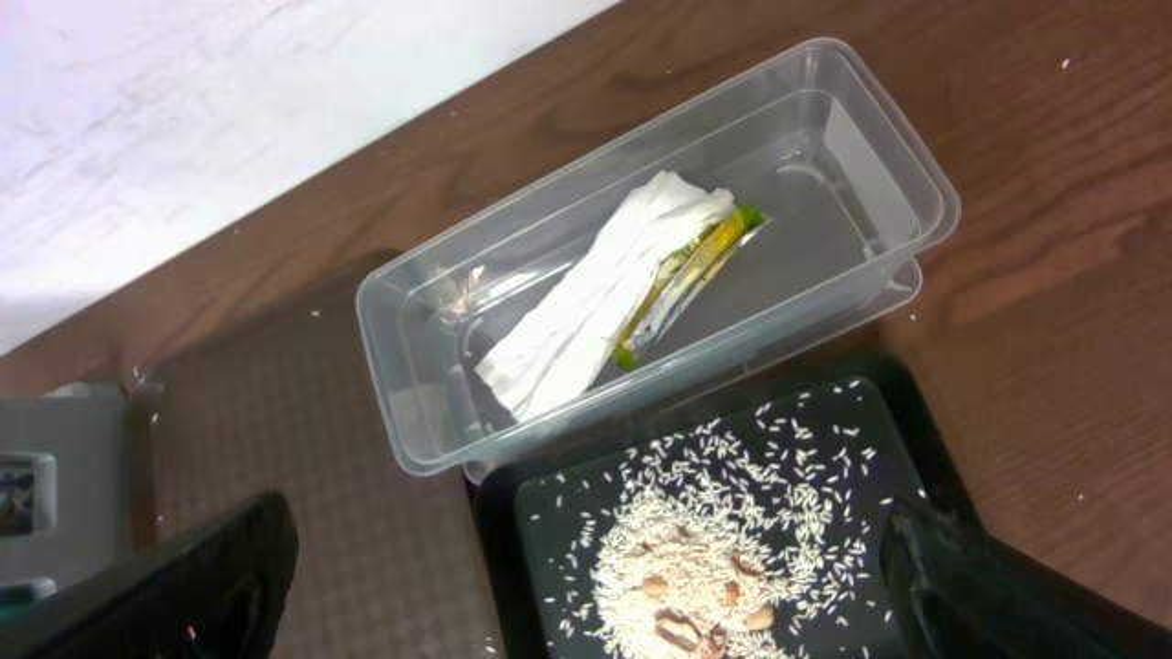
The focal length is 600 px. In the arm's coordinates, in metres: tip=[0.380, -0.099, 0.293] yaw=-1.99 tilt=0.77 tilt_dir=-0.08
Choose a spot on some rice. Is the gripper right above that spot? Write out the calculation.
Rice: at (713, 561)
Going straight down, the gripper lands at: (727, 515)
Gap right in the image: about -0.010 m
Gap up in the image: about -0.026 m
Image right, in the arm's axes = (cos(yaw), sin(yaw)) = (cos(-1.99), sin(-1.99)) = (-0.407, -0.913)
Image up, in the arm's axes = (-sin(yaw), cos(yaw)) = (0.913, -0.407)
Move = gap right * image right + gap up * image up = -0.010 * (-0.407, -0.913) + (-0.026) * (0.913, -0.407) = (-0.020, 0.020) m
Target = tip + move = (0.380, -0.099) + (-0.020, 0.020) = (0.360, -0.079) m
Length of the move = sqrt((-0.020)^2 + 0.020^2) = 0.028 m
Lined up (within 0.02 m)? 0.028 >= 0.02, so no
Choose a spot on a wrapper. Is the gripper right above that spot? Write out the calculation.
Wrapper: at (693, 275)
Going straight down, the gripper lands at: (727, 515)
Gap right in the image: about -0.010 m
Gap up in the image: about 0.149 m
Image right, in the arm's axes = (cos(yaw), sin(yaw)) = (cos(-1.99), sin(-1.99)) = (-0.407, -0.913)
Image up, in the arm's axes = (-sin(yaw), cos(yaw)) = (0.913, -0.407)
Move = gap right * image right + gap up * image up = -0.010 * (-0.407, -0.913) + 0.149 * (0.913, -0.407) = (0.140, -0.052) m
Target = tip + move = (0.380, -0.099) + (0.140, -0.052) = (0.520, -0.151) m
Length of the move = sqrt(0.140^2 + (-0.052)^2) = 0.149 m
Lined up (within 0.02 m)? 0.149 >= 0.02, so no
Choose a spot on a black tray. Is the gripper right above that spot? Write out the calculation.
Black tray: at (548, 548)
Going straight down, the gripper lands at: (727, 515)
Gap right in the image: about -0.117 m
Gap up in the image: about -0.023 m
Image right, in the arm's axes = (cos(yaw), sin(yaw)) = (cos(-1.99), sin(-1.99)) = (-0.407, -0.913)
Image up, in the arm's axes = (-sin(yaw), cos(yaw)) = (0.913, -0.407)
Move = gap right * image right + gap up * image up = -0.117 * (-0.407, -0.913) + (-0.023) * (0.913, -0.407) = (0.027, 0.116) m
Target = tip + move = (0.380, -0.099) + (0.027, 0.116) = (0.407, 0.017) m
Length of the move = sqrt(0.027^2 + 0.116^2) = 0.119 m
Lined up (within 0.02 m)? 0.119 >= 0.02, so no
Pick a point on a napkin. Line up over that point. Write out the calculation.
Napkin: at (586, 301)
Going straight down, the gripper lands at: (727, 515)
Gap right in the image: about -0.084 m
Gap up in the image: about 0.140 m
Image right, in the arm's axes = (cos(yaw), sin(yaw)) = (cos(-1.99), sin(-1.99)) = (-0.407, -0.913)
Image up, in the arm's axes = (-sin(yaw), cos(yaw)) = (0.913, -0.407)
Move = gap right * image right + gap up * image up = -0.084 * (-0.407, -0.913) + 0.140 * (0.913, -0.407) = (0.162, 0.020) m
Target = tip + move = (0.380, -0.099) + (0.162, 0.020) = (0.542, -0.079) m
Length of the move = sqrt(0.162^2 + 0.020^2) = 0.163 m
Already lined up (within 0.02 m)? 0.163 >= 0.02, so no
